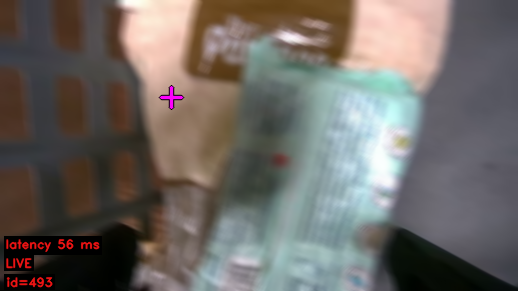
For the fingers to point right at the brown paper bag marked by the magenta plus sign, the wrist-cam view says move up.
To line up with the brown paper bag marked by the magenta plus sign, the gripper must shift left.
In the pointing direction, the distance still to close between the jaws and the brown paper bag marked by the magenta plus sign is 5.1 cm.
